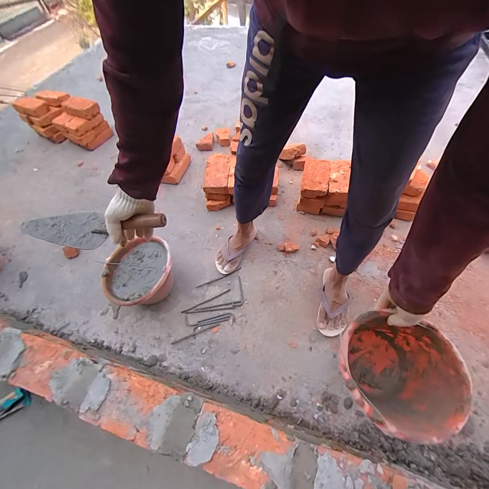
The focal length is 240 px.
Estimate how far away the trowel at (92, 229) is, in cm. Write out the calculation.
Edges: (20, 225), (165, 225)
True span ≈ 32.4 cm
Span in pixels = 165 - 20 = 145 px
Depth = focal length * true span / span in pixels = 240 * 32.4 / 145 = 53.6 cm
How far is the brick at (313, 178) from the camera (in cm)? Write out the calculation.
Edges: (313, 158), (313, 198)
True span ≈ 17.2 cm
Span in pixels = 198 - 158 = 40 px
Depth = focal length * true span / span in pixels = 240 * 17.2 / 40 = 103.2 cm
